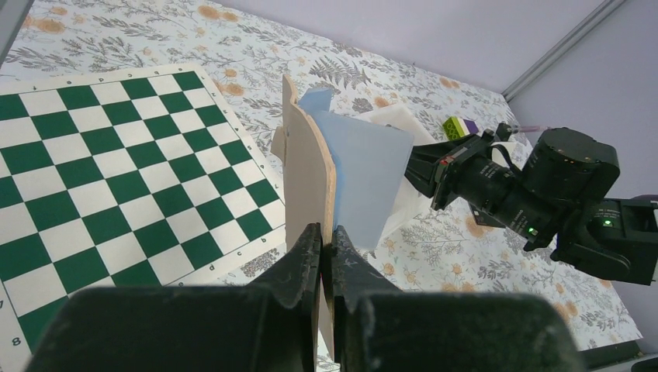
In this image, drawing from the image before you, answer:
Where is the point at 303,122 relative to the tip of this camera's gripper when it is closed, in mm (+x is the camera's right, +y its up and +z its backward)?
(-10, 49, -2)

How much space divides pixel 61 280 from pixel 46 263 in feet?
0.076

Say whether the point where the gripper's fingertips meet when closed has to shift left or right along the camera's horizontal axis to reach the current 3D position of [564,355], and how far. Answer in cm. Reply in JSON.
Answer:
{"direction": "right", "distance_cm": 2.3}

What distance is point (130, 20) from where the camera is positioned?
0.536 meters

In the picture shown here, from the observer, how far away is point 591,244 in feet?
1.044

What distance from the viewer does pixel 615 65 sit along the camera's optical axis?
2.598 ft

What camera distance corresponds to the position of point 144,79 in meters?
0.486

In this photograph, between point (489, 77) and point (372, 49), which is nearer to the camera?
point (372, 49)

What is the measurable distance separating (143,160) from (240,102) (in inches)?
7.37

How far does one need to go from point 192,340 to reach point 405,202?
19.60 inches

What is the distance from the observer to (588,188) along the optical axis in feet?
0.995

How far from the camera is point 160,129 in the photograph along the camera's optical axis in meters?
0.454

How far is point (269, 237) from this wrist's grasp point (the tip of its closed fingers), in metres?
0.303

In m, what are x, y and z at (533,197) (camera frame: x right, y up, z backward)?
(0.212, -0.008, -0.345)

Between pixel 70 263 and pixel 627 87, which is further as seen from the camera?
pixel 627 87

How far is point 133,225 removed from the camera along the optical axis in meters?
0.374

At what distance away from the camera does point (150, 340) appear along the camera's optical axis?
0.031 meters

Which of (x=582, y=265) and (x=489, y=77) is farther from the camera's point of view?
(x=489, y=77)

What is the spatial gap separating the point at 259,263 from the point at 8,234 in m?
0.248

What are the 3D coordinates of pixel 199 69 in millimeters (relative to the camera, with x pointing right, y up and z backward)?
(-215, 196, -541)

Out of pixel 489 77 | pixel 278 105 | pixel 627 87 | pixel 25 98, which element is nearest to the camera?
pixel 25 98

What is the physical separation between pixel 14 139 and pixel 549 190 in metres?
0.567

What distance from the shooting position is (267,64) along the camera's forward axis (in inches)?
24.53

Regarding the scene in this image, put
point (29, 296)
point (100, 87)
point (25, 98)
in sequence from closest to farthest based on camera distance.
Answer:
1. point (29, 296)
2. point (25, 98)
3. point (100, 87)

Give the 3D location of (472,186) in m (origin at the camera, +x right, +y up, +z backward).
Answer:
(0.165, 0.004, -0.386)

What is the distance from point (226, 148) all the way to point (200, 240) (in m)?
0.148

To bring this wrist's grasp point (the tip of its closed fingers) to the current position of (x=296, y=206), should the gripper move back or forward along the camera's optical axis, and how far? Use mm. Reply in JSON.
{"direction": "forward", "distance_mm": 21}
